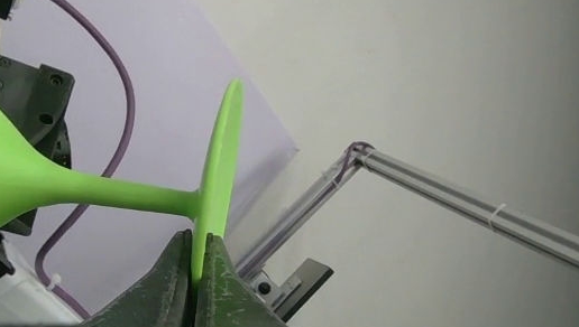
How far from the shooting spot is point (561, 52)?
1505mm

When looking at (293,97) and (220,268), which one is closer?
(220,268)

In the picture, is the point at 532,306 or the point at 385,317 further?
the point at 532,306

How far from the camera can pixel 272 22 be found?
91.4 centimetres

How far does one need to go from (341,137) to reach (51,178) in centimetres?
100.5

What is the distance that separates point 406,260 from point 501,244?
18.20 inches

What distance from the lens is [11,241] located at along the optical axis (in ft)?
2.211

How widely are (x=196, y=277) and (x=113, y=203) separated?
0.156 feet

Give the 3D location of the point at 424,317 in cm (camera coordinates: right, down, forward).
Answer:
(43.3, 50.5, 163.1)

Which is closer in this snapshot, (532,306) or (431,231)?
(431,231)

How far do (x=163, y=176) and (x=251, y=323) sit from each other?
0.792 meters

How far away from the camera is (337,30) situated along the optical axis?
1012 millimetres

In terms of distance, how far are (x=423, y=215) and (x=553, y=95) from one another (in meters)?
0.542

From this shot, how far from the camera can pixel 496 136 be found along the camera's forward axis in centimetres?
146.2

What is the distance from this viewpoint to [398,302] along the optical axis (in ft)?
4.987

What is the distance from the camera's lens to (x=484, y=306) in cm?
183.1

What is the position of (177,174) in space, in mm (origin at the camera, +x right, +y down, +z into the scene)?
(-204, 20, 859)

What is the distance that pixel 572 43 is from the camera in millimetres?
1520

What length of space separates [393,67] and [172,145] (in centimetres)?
56.3

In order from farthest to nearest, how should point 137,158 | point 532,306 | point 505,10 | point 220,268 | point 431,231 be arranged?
point 532,306, point 431,231, point 505,10, point 137,158, point 220,268

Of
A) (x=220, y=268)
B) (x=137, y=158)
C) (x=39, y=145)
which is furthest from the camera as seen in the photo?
(x=137, y=158)

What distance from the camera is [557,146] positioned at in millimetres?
1673

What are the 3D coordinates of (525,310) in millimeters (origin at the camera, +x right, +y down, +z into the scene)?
(924, 588, 2031)
